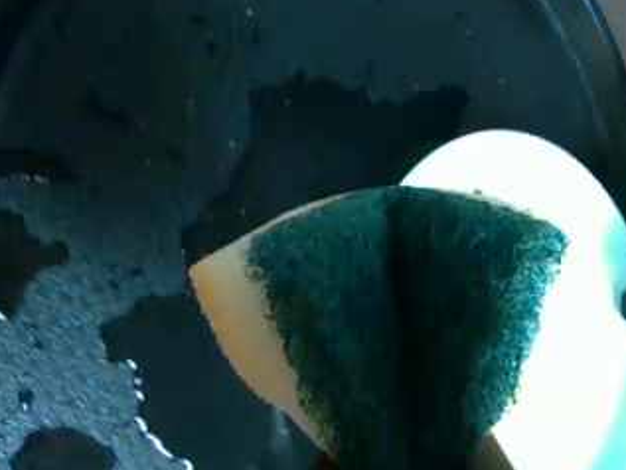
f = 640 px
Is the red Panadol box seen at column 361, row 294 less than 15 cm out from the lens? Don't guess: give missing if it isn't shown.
missing
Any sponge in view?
Yes.
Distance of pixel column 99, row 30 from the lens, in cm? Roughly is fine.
Approximately 20 cm.
